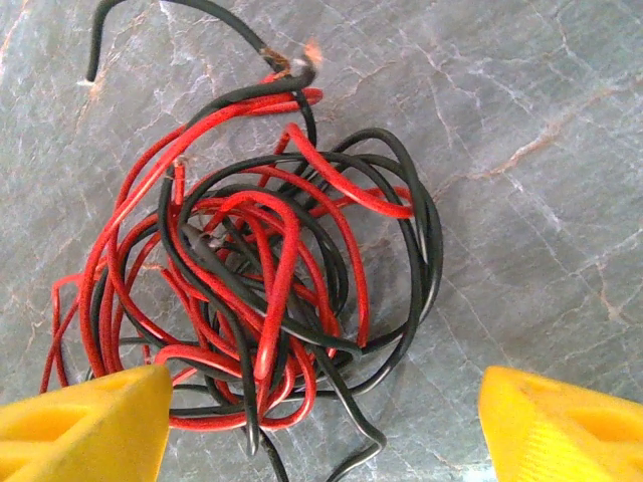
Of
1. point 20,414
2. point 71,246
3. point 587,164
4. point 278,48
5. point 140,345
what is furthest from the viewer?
point 71,246

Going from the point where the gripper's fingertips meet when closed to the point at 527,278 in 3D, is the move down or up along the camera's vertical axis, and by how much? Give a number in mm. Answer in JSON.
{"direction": "up", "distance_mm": 23}

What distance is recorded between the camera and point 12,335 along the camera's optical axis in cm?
25.3

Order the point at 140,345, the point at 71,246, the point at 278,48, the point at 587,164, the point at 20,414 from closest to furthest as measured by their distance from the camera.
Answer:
the point at 20,414
the point at 587,164
the point at 278,48
the point at 140,345
the point at 71,246

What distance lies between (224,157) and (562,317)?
0.144 m

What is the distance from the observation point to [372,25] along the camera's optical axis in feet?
0.478

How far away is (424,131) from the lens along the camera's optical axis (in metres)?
0.136

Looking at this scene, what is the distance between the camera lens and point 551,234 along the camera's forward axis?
0.118 m

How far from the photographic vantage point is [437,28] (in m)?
0.135

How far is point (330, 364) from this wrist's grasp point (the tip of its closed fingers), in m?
0.028

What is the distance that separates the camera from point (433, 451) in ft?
0.431

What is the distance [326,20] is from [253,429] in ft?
0.486

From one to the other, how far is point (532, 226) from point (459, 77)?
5.5 centimetres

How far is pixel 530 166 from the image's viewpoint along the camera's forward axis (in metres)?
0.120

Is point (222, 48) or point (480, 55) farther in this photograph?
point (222, 48)

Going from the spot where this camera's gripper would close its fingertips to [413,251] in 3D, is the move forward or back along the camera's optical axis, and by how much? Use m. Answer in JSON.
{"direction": "forward", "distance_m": 0.021}

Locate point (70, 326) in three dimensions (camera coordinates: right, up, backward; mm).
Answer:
(-147, -52, -225)

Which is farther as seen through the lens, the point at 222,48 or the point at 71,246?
the point at 71,246

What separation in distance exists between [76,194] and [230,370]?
0.162m

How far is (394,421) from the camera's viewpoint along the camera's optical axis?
138 millimetres

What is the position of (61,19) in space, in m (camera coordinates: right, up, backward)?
(-0.161, 0.133, -0.238)

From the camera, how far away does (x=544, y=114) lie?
0.391ft

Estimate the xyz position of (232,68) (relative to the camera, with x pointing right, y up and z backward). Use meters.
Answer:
(-0.042, 0.076, -0.176)

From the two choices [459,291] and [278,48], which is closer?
[459,291]

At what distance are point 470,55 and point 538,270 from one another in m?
0.073

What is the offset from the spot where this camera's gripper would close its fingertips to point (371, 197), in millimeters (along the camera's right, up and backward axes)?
(12, 46, -13)

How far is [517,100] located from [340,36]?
0.234 ft
